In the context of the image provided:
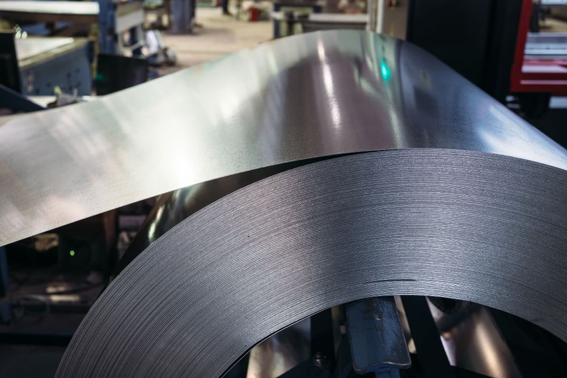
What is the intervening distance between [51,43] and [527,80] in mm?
2816

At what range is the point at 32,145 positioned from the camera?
1274 millimetres

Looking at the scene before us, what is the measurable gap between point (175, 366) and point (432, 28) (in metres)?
2.01

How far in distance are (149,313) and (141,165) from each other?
287 mm

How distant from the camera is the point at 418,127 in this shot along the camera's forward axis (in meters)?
0.90

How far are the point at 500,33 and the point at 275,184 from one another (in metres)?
1.99

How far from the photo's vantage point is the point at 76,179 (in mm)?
1031

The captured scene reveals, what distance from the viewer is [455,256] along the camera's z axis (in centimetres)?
83

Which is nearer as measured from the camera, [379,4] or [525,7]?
[525,7]

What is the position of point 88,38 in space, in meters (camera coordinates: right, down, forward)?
(-1.73, -1.34, 5.27)

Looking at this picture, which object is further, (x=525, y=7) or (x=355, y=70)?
(x=525, y=7)

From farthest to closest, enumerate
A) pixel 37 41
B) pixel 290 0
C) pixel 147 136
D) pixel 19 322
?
pixel 290 0
pixel 37 41
pixel 19 322
pixel 147 136

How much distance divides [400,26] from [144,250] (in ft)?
6.75

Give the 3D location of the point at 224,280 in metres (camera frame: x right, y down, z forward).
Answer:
(-0.08, 0.13, 0.82)

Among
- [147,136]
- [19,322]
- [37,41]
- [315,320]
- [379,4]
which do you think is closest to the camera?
[147,136]

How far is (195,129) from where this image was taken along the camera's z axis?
1104 mm

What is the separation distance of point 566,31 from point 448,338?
26.9 feet

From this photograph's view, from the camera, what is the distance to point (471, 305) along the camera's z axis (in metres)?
1.55

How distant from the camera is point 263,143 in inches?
37.0

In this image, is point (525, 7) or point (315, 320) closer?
point (315, 320)

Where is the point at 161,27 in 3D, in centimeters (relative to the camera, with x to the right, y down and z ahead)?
(-199, -264, 970)

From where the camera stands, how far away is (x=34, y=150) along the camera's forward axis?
1.23 meters

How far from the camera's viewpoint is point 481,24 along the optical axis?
8.05 feet
